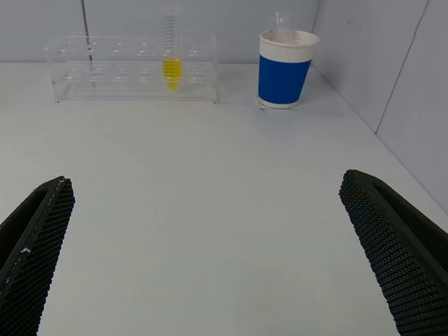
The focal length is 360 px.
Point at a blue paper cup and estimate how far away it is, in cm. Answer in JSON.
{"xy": [282, 54], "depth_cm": 44.9}
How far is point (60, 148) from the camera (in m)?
0.414
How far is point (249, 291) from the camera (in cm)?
25.8
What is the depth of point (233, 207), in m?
0.334
